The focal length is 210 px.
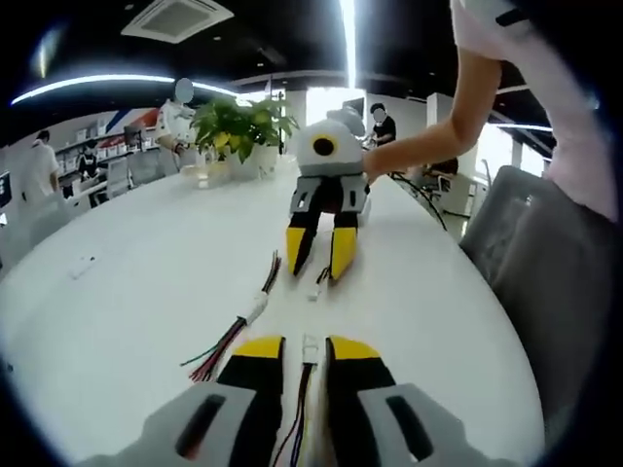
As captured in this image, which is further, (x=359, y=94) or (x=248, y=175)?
(x=359, y=94)

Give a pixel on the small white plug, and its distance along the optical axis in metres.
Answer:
(311, 347), 0.133 metres

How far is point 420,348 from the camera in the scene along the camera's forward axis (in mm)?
126

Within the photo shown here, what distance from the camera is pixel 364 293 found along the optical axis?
187mm

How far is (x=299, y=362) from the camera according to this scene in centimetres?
12.2

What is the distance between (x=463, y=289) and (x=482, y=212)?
0.540ft

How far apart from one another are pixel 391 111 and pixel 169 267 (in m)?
5.781

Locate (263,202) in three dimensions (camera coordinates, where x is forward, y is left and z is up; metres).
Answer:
(0.427, 0.100, 0.081)

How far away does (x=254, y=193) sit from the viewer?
507mm

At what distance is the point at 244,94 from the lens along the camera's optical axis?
179.58 inches

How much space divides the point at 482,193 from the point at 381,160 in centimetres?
307.4

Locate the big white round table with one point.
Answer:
(127, 292)

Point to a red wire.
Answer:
(318, 282)

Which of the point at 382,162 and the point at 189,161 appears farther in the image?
the point at 189,161

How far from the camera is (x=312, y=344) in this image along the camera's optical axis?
0.444 feet

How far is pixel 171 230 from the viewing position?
300mm

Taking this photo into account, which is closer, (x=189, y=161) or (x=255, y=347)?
(x=255, y=347)

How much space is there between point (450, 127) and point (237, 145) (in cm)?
55.2

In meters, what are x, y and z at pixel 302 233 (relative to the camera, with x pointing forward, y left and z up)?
(0.202, 0.008, 0.008)

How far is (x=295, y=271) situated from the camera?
7.64 inches
